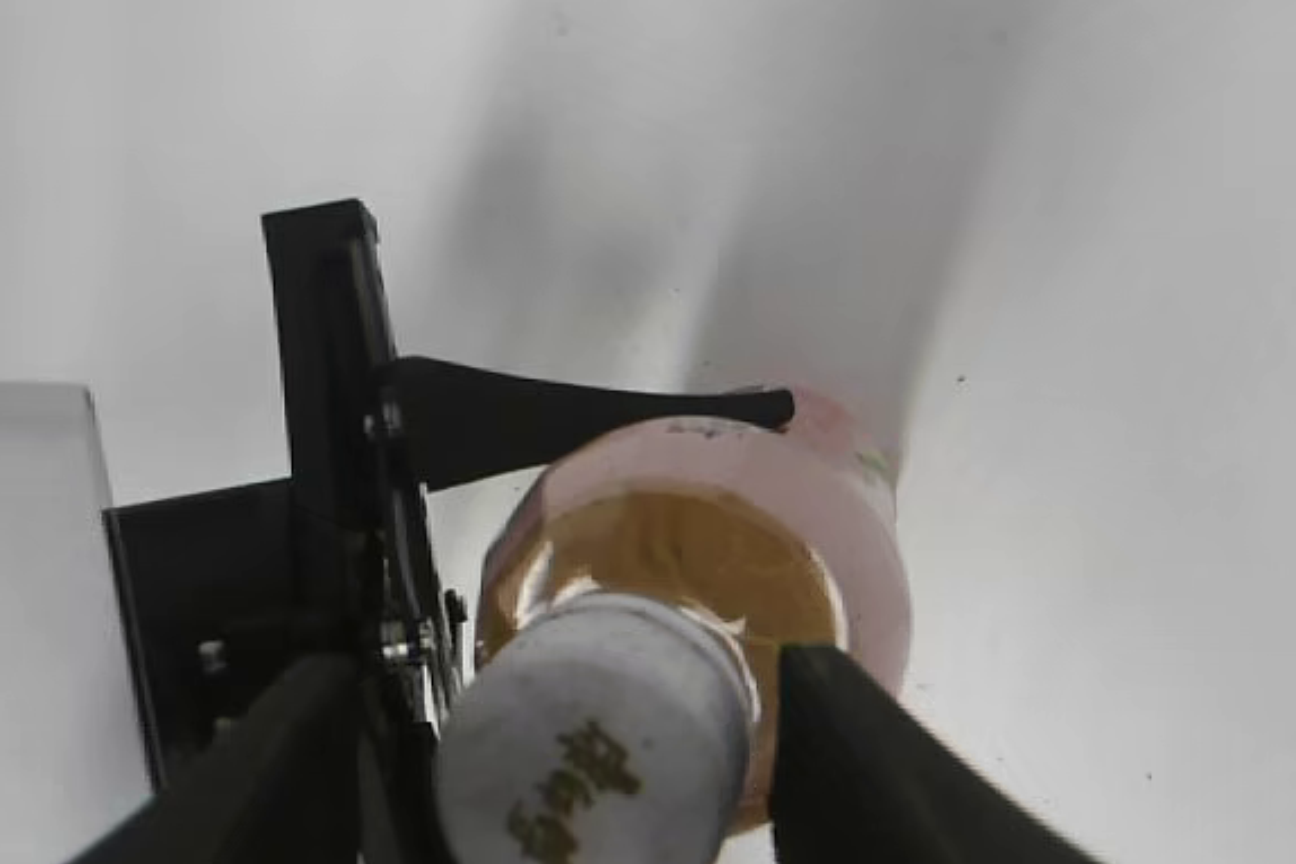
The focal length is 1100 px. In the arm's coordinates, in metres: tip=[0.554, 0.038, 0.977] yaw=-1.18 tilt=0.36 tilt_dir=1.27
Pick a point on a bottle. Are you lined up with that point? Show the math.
Bottle: at (687, 547)
Where the gripper would land: (568, 731)
Offset right in the image: about 0.008 m
Offset up in the image: about 0.014 m
Image right, in the arm's axes = (cos(yaw), sin(yaw)) = (cos(-1.18), sin(-1.18)) = (0.381, -0.925)
Image up, in the arm's axes = (-sin(yaw), cos(yaw)) = (0.925, 0.381)
Move = offset right * image right + offset up * image up = 0.008 * (0.381, -0.925) + 0.014 * (0.925, 0.381) = (0.016, -0.002) m
Goal = tip + move = (0.554, 0.038) + (0.016, -0.002) = (0.570, 0.036) m
Length of the move = sqrt(0.016^2 + (-0.002)^2) = 0.016 m
Lined up (within 0.02 m)? 0.016 < 0.02, so yes
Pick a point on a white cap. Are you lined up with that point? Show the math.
White cap: at (597, 745)
Where the gripper would land: (568, 731)
Offset right in the image: about 0.007 m
Offset up in the image: about 0.004 m
Image right, in the arm's axes = (cos(yaw), sin(yaw)) = (cos(-1.18), sin(-1.18)) = (0.381, -0.925)
Image up, in the arm's axes = (-sin(yaw), cos(yaw)) = (0.925, 0.381)
Move = offset right * image right + offset up * image up = 0.007 * (0.381, -0.925) + 0.004 * (0.925, 0.381) = (0.006, -0.005) m
Goal = tip + move = (0.554, 0.038) + (0.006, -0.005) = (0.560, 0.033) m
Length of the move = sqrt(0.006^2 + (-0.005)^2) = 0.008 m
Lined up (within 0.02 m)? 0.008 < 0.02, so yes
